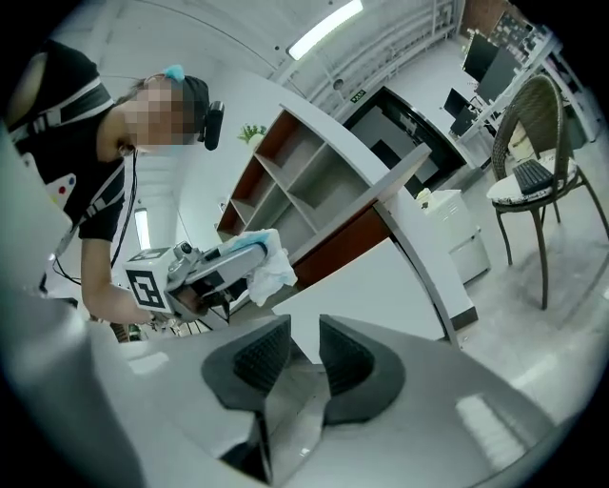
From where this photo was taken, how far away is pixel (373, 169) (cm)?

Approx. 50.2 cm.

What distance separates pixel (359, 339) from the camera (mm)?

Approx. 67 mm.

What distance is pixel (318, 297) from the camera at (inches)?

Approx. 6.9 in.

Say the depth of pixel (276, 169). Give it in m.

Approx. 0.664 m.

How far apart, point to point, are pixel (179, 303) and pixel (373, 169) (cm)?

Approx. 66.9 cm.

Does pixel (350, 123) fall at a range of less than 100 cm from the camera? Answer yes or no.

No.

